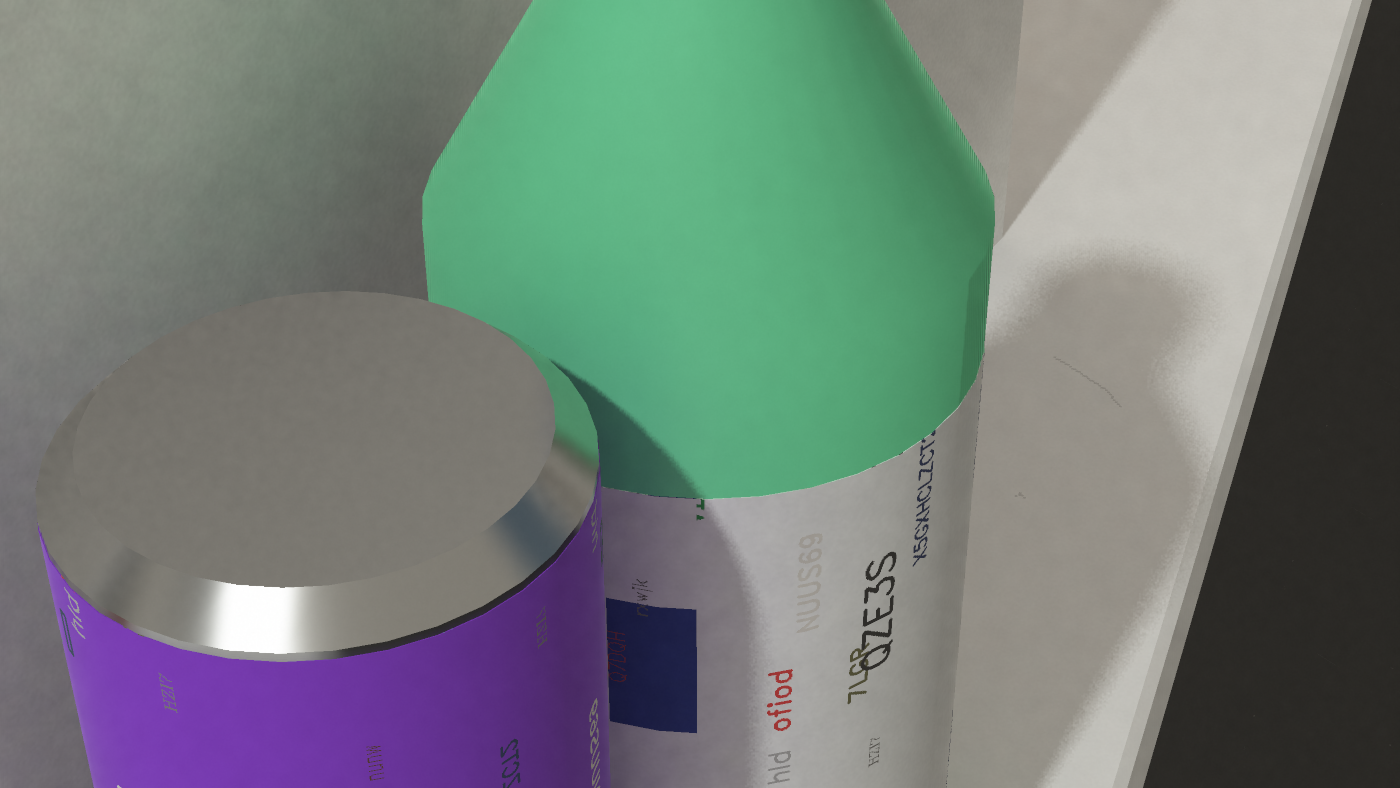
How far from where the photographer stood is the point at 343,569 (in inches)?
8.38

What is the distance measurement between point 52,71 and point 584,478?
0.246 ft

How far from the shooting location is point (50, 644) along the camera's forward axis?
0.938 ft

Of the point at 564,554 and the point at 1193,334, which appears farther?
the point at 1193,334

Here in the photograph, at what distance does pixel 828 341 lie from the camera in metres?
0.255

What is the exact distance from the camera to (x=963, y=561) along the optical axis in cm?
30.2

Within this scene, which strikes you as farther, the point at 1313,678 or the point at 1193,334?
the point at 1313,678

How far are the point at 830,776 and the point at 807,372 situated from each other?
0.206ft

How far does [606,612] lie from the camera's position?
0.277 meters

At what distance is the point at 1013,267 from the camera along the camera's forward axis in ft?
1.600

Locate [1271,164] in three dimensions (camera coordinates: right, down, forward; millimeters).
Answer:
(122, -49, 518)

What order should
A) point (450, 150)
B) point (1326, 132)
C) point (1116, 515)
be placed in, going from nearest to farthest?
point (450, 150) < point (1116, 515) < point (1326, 132)

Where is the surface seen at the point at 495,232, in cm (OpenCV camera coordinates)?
(-2.2, -1.7, 26.1)

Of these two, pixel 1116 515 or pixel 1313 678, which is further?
pixel 1313 678

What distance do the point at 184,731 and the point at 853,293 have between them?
8.3 cm

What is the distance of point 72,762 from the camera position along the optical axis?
0.297 metres

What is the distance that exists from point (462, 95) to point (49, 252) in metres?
0.072

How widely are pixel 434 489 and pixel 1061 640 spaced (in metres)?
0.200

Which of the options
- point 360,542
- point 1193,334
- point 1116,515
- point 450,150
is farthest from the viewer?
point 1193,334

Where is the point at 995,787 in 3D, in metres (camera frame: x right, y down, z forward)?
(0.045, 0.061, 0.375)

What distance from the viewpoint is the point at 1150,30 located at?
1.854 ft

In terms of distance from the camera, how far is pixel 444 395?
23.3cm

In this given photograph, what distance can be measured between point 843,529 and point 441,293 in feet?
0.170
